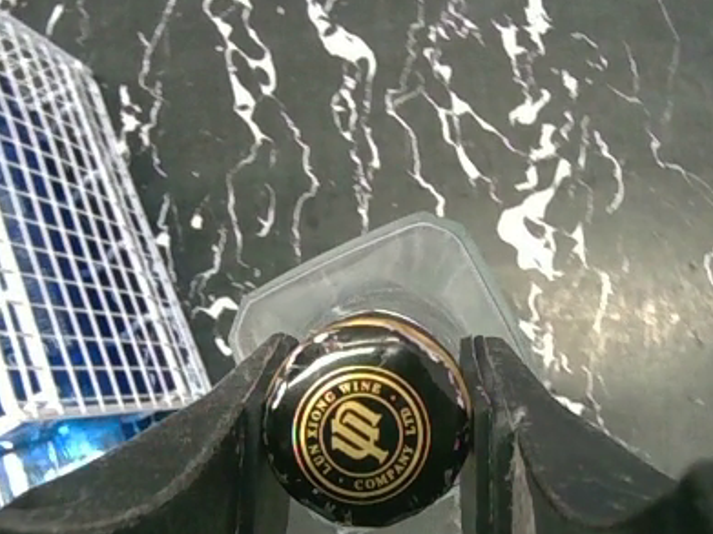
range to point (456, 163) - 0.40m
point (524, 226) to point (296, 445) dist - 0.28m
distance point (144, 99) to point (664, 469) - 0.33m
depth to point (578, 241) - 0.37m
depth at point (296, 445) - 0.12m
point (549, 312) camera distance - 0.37m
distant one of point (144, 99), point (664, 469) - Point (144, 99)
